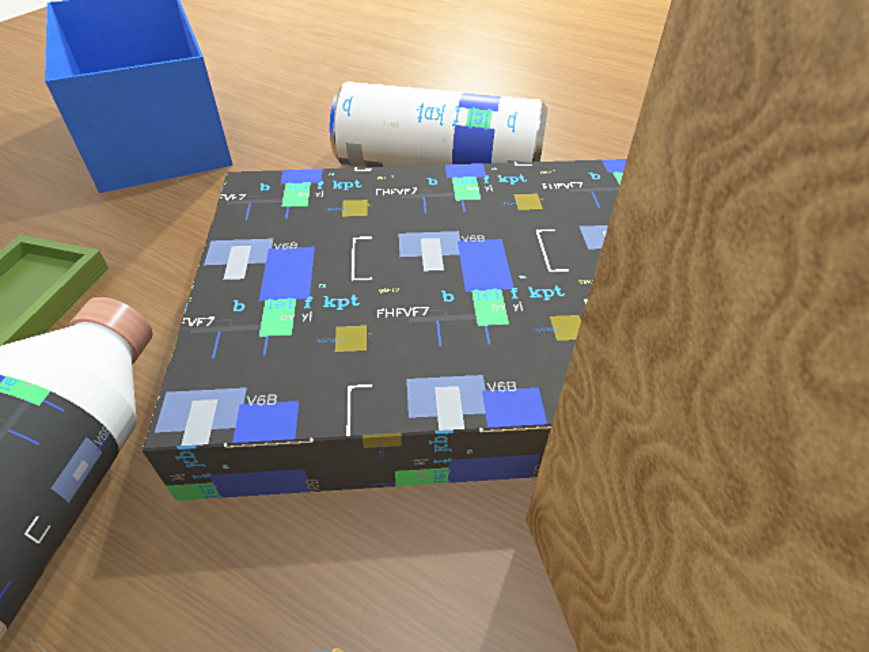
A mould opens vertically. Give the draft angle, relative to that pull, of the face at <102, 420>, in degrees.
15
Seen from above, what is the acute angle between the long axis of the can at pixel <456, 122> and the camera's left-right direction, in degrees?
11
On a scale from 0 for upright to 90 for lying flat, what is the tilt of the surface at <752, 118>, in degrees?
0
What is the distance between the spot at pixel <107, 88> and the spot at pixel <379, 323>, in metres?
0.235
